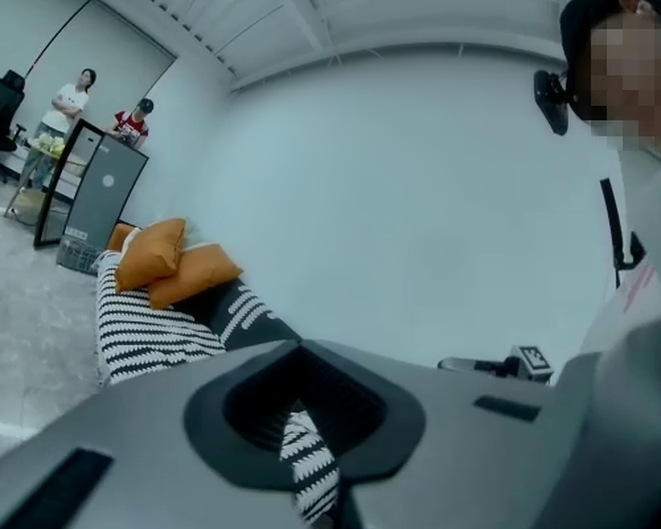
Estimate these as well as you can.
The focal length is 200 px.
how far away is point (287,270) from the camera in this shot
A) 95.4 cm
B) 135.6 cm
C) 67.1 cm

A

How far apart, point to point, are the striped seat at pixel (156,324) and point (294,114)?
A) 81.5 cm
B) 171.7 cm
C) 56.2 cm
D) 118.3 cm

B

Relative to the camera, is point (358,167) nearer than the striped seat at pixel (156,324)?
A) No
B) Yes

A

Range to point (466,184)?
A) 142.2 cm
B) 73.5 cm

B

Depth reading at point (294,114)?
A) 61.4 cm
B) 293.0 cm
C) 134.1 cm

C

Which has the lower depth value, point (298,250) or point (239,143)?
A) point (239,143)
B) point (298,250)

B

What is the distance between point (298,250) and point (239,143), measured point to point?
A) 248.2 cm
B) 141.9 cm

B

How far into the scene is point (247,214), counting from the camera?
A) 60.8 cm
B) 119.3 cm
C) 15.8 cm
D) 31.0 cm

B

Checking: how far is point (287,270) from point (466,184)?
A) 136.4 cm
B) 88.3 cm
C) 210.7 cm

B

